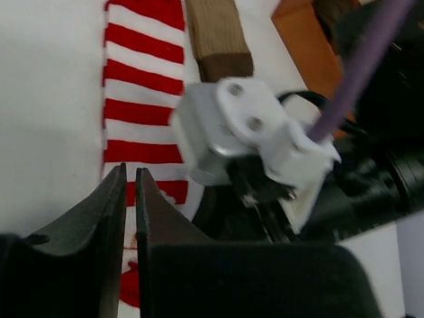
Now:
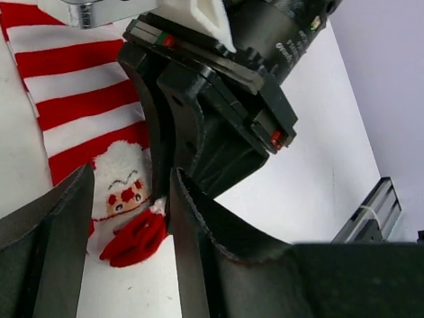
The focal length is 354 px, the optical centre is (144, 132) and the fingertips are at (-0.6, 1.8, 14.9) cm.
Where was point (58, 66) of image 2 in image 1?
[134, 117]
